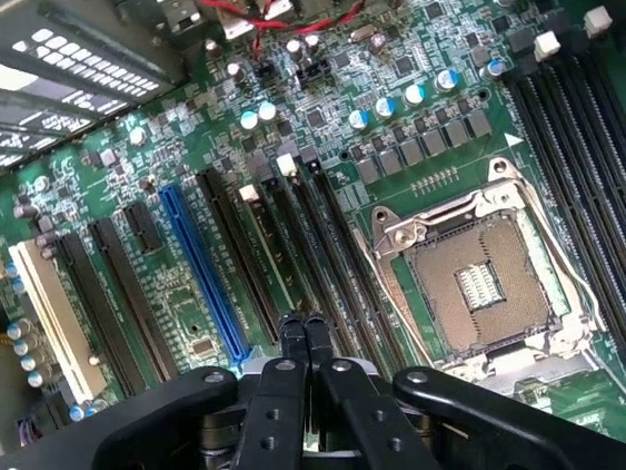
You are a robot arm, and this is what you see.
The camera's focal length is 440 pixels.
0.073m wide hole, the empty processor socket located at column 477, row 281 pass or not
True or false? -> true
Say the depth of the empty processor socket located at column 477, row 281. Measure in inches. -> 7.8in
